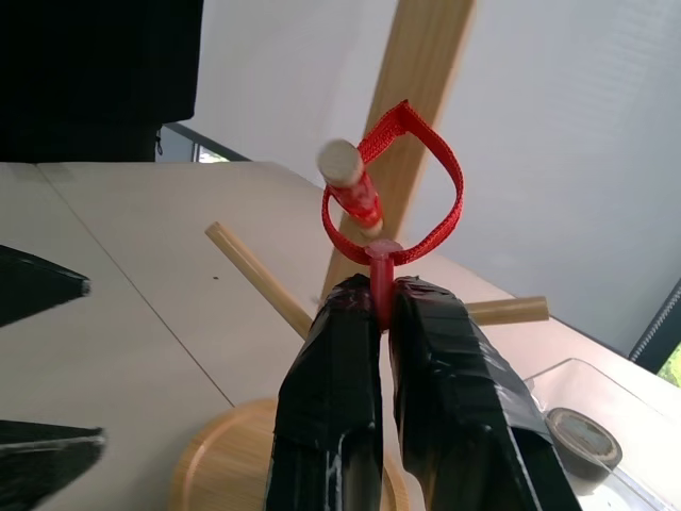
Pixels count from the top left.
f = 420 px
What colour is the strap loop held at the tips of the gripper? Red
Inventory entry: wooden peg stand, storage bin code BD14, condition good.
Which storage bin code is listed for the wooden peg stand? The listed storage bin code is BD14.
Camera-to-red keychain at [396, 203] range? 5.1 inches.
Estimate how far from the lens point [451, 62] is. 4.5 inches.
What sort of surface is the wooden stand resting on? A pale, light-coloured tabletop
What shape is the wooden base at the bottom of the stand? The wooden base is round.
